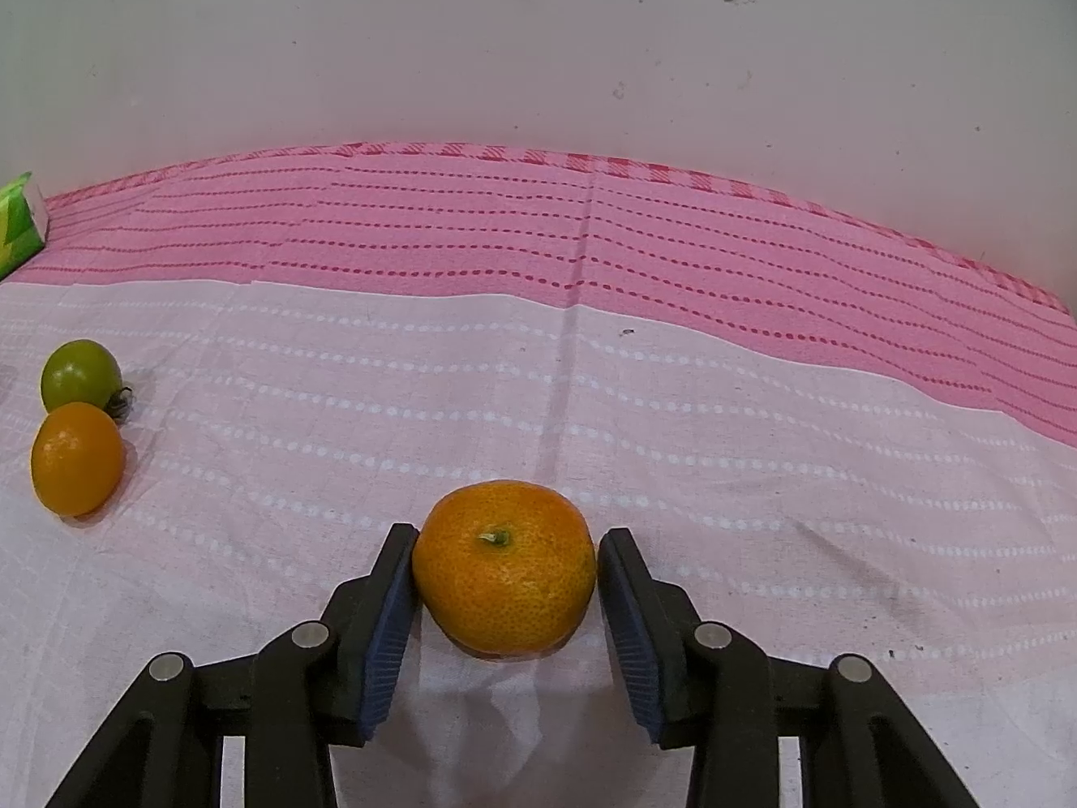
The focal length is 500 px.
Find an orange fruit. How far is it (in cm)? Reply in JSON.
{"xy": [505, 565], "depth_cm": 9.6}
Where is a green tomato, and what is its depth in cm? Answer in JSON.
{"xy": [82, 371], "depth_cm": 13.0}
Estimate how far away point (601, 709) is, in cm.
10.0
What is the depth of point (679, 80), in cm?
23.4
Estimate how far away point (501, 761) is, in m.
0.09
